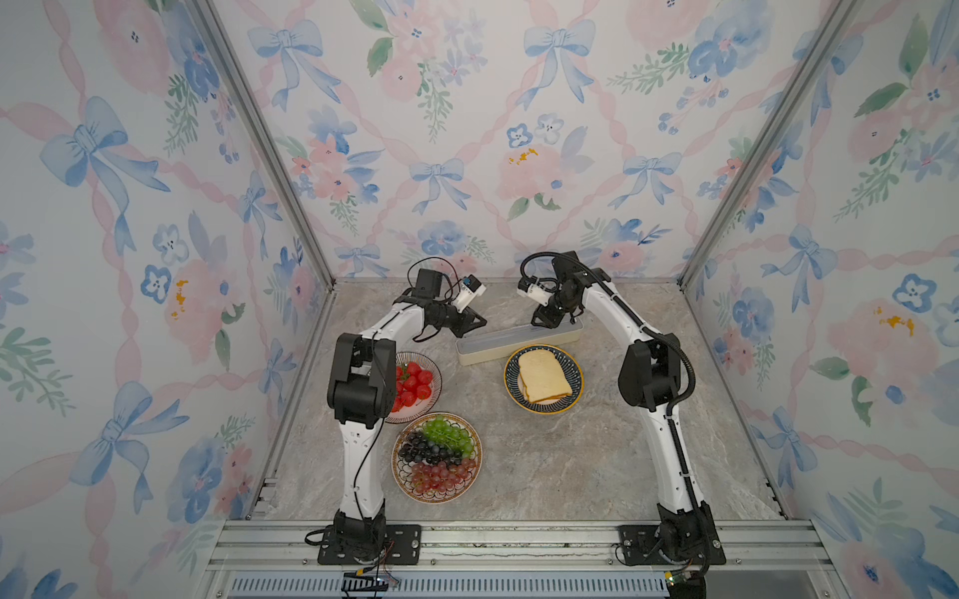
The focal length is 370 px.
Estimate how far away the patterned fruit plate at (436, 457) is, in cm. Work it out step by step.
Real span: about 20.9 cm
Edge pixels: (390, 457), (483, 457)
Span in the image = 483 - 390 = 93 px
Depth = focal length * real span / span in the image = 370 * 20.9 / 93 = 83.2 cm
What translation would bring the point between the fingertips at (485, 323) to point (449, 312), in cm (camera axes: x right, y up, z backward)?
-8.5, 2.8, 9.5
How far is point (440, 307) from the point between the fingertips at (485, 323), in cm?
15.4
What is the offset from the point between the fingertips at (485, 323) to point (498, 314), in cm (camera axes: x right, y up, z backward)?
4.1, 2.4, -15.6
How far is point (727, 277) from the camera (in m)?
1.065
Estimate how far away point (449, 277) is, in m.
0.890
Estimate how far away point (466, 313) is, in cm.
89.2
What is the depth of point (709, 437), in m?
0.905
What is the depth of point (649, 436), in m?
0.692
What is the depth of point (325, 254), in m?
1.191
